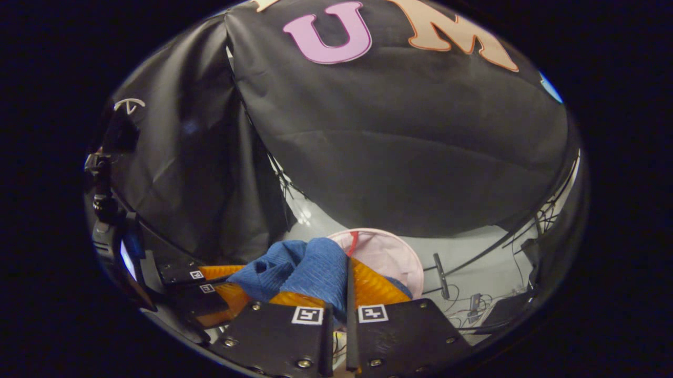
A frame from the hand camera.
Order the spot at pixel x=275, y=80 and the spot at pixel x=242, y=210 by distance to the camera: which is closest?
1) the spot at pixel x=242, y=210 2) the spot at pixel x=275, y=80
Answer: 2
Order the spot at pixel x=287, y=297 and the spot at pixel x=211, y=107 by distance to the camera: which is closest?
1) the spot at pixel x=211, y=107 2) the spot at pixel x=287, y=297
Answer: 2
Order the spot at pixel x=253, y=167 and the spot at pixel x=288, y=100 by distance to the camera: which is closest?
1) the spot at pixel x=253, y=167 2) the spot at pixel x=288, y=100
Answer: 2
I need the actual distance from the spot at pixel x=253, y=167 to the spot at pixel x=211, y=107, not the on-screen one.
1) 8 cm 2) 18 cm 3) 39 cm
Answer: 3
Estimate the distance from the camera to the spot at pixel x=244, y=240.
1) 165 cm 2) 78 cm 3) 347 cm
Answer: 2
